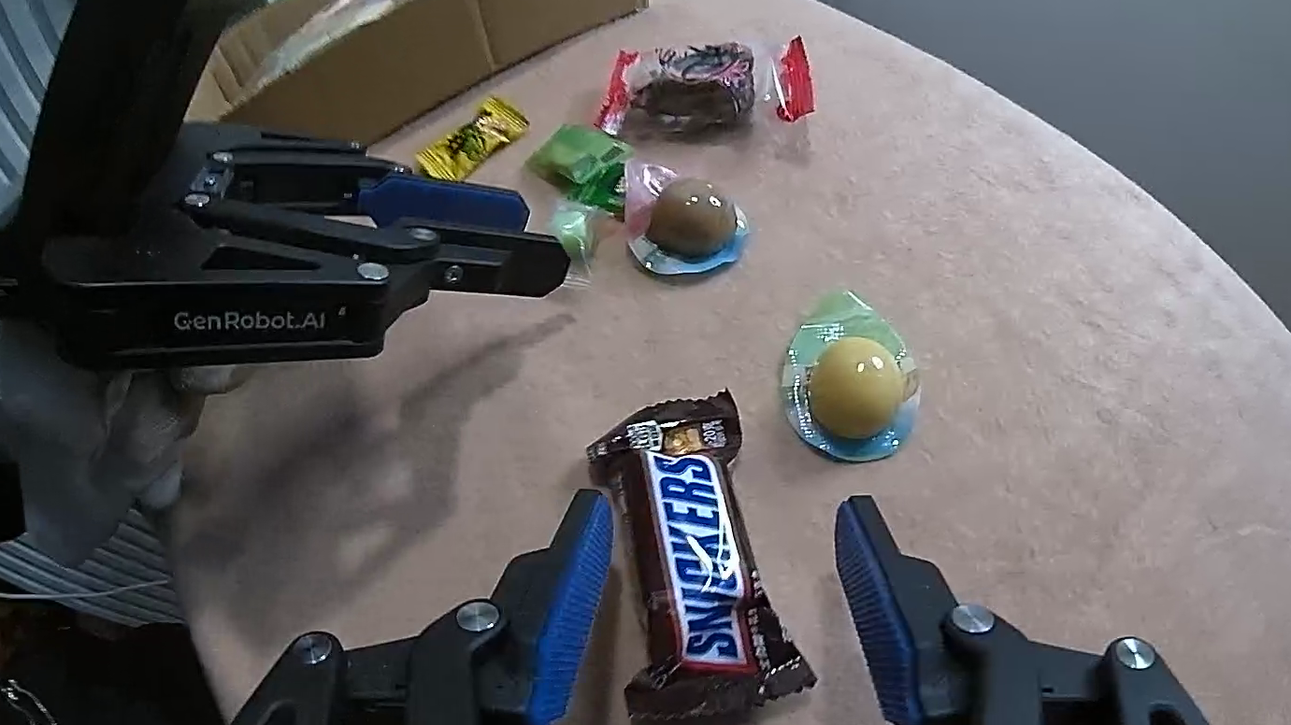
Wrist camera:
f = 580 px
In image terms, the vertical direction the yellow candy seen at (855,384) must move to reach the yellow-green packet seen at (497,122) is up.
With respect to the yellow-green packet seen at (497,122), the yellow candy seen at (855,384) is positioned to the right in the frame.
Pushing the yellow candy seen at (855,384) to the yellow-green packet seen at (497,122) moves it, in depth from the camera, farther
